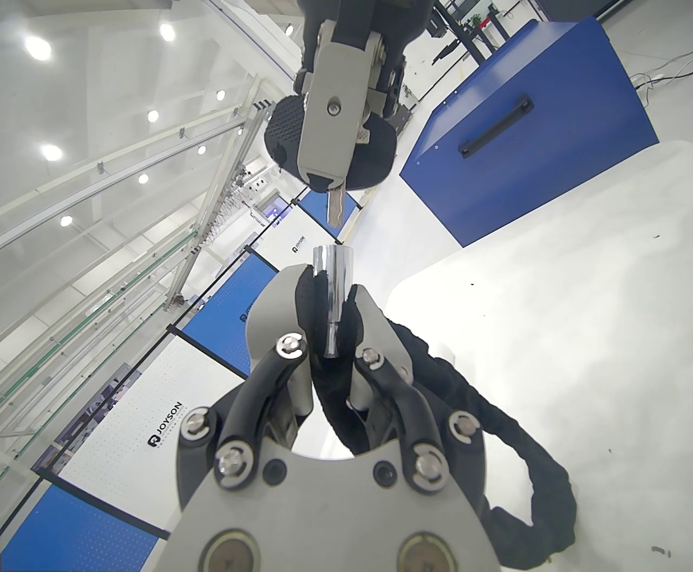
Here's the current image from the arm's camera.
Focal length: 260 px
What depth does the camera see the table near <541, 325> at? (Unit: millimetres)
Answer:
330 millimetres.
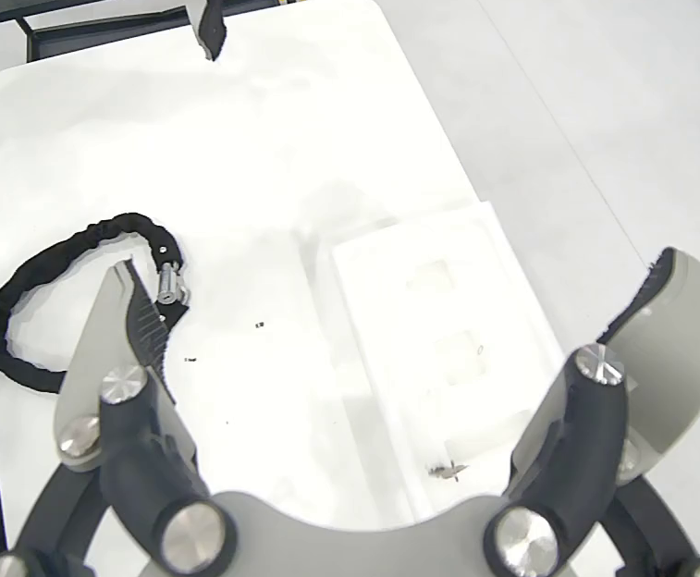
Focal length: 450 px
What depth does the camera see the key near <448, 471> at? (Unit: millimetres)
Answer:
445 millimetres.
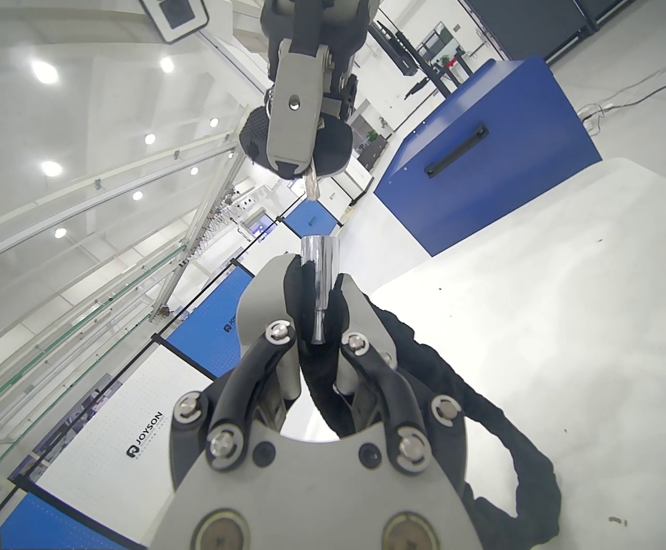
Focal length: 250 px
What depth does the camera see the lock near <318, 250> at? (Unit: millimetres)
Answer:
120 millimetres.
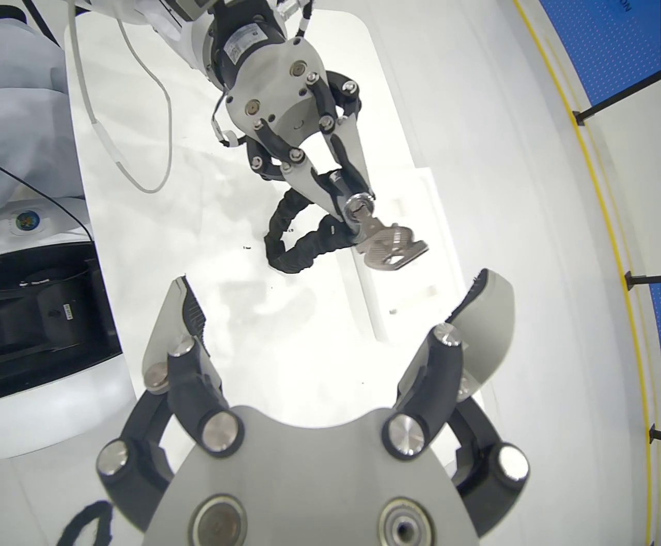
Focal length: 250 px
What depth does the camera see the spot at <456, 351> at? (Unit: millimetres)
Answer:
74 millimetres.
